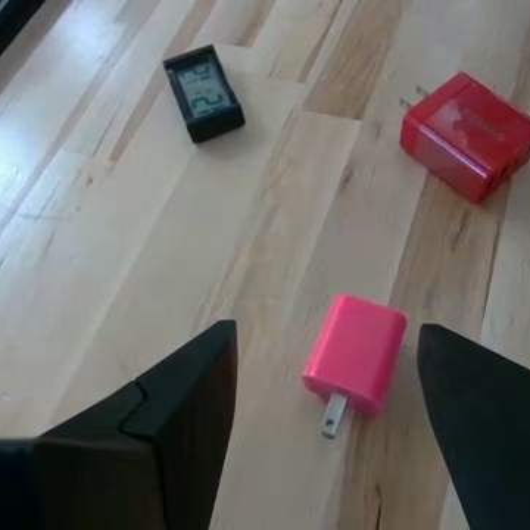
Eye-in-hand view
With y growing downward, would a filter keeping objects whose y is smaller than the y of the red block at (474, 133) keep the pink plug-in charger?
no
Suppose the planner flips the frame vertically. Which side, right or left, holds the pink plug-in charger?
right
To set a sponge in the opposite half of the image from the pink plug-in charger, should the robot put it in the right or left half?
left
